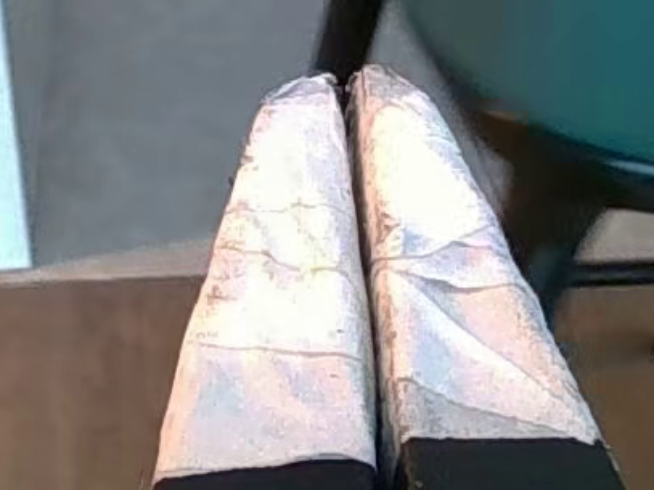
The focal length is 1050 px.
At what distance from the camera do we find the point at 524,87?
359 mm

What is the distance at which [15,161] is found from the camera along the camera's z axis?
0.95m

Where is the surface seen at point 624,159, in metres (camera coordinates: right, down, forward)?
(0.099, -0.029, 0.359)

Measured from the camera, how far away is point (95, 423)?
3.041 ft

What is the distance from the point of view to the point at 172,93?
4.257ft

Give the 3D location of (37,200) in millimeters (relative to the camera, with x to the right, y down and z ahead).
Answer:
(-318, -50, 1124)

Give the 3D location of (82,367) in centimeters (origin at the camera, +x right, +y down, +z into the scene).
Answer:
(-22.9, 11.3, 96.9)

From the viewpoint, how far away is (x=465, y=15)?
367 mm

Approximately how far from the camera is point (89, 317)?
1.01m

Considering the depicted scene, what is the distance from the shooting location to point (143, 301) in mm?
1037

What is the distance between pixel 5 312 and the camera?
1.01 meters

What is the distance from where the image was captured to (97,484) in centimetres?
88.5
